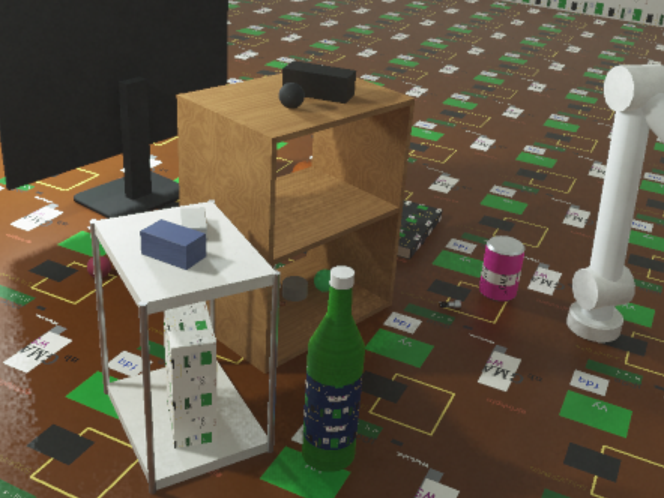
* **measured depth of pixel <137, 104> (meters):** 1.70
* **lens-to-cylinder at pixel <295, 288> distance (meters):** 1.46
* **camera-to-block at pixel <194, 219> distance (meters):** 1.07
* **deeper object, the box at pixel <191, 374> vs pixel <361, 288>:** pixel <361, 288>
* **range the block at pixel <194, 219> to the box at pixel <191, 374> (meters):** 0.21
* **distance from camera to pixel <128, 252> (meters):** 1.02
